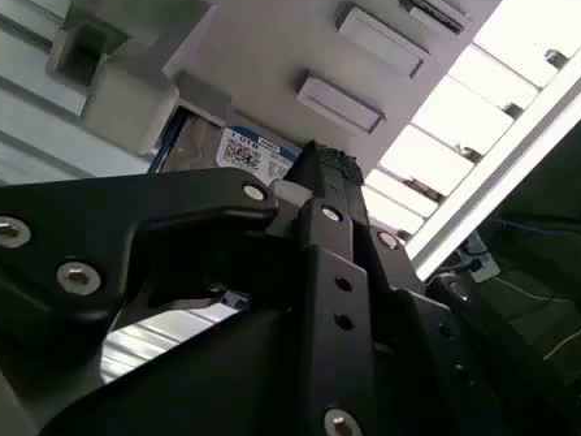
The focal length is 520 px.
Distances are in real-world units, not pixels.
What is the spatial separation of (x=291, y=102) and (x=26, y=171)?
0.202 m

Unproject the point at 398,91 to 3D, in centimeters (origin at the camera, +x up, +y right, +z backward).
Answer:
(8.0, 6.8, -32.5)

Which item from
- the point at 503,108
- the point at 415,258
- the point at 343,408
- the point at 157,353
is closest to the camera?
the point at 343,408

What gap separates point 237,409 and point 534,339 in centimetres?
172.4

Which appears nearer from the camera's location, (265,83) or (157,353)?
(265,83)

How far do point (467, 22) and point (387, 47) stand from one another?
0.152ft

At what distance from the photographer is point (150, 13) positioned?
0.302m

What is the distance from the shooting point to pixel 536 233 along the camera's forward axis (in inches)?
52.87

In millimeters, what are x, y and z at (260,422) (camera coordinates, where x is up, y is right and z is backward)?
(-27, -4, -69)

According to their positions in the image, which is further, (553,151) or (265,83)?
(553,151)

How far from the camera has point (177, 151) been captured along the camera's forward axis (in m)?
0.260

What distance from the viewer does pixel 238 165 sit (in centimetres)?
28.3

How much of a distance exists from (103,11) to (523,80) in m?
0.264

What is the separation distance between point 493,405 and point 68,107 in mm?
337

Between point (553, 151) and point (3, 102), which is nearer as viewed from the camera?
point (3, 102)

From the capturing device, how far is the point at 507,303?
150.0 cm

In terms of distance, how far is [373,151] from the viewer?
350 mm

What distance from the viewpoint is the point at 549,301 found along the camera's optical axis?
148.1 centimetres

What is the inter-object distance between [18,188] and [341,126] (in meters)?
0.276

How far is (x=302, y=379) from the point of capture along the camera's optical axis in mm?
69

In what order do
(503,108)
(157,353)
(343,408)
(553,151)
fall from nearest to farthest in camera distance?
(343,408) < (503,108) < (157,353) < (553,151)

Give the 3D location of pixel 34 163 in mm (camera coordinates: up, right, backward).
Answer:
(39, -184, -369)

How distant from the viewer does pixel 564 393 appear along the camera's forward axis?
98 mm
